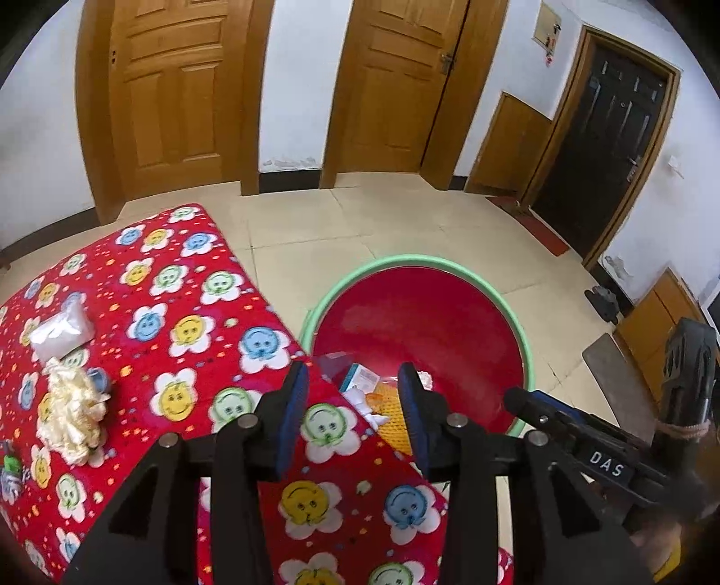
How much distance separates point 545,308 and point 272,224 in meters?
1.423

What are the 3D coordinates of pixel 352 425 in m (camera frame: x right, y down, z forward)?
(-0.003, 0.080, 0.161)

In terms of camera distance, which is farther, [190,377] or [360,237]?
[360,237]

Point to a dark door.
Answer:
(603,149)

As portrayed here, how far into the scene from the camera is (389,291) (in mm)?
343

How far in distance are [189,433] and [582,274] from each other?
2.315m

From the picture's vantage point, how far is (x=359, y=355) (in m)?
0.426

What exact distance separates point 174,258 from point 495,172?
91.56 inches

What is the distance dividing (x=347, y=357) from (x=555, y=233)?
7.882 feet

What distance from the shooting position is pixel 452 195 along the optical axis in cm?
184.7

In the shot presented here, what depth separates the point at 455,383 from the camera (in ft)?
1.318

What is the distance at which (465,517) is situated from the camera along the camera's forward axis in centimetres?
4.2

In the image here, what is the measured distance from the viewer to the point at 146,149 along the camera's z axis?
3.389 ft

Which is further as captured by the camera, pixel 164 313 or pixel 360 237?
pixel 360 237

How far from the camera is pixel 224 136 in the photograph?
1207mm

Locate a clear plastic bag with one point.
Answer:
(61,330)

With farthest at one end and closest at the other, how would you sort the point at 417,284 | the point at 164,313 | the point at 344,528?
the point at 417,284 > the point at 164,313 > the point at 344,528

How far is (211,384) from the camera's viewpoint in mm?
158

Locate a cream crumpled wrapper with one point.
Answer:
(72, 412)

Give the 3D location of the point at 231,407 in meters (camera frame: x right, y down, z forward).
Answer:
(-0.079, 0.069, 0.151)

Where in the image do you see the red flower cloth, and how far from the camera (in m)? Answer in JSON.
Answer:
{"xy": [189, 288], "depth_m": 0.208}
